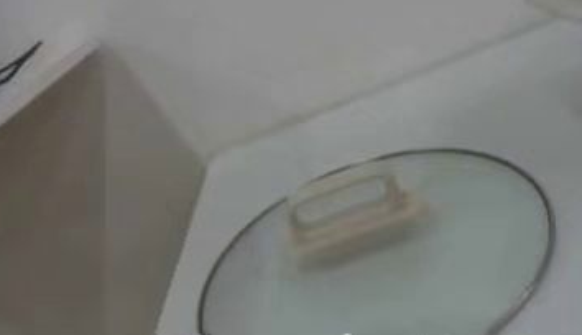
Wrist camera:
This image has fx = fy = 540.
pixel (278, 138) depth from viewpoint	70.1 centimetres
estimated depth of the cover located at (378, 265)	40.1 centimetres
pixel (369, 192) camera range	40.4 centimetres
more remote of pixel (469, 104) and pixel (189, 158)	pixel (189, 158)
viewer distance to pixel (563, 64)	55.4 centimetres
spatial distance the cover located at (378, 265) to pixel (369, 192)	5.5 centimetres
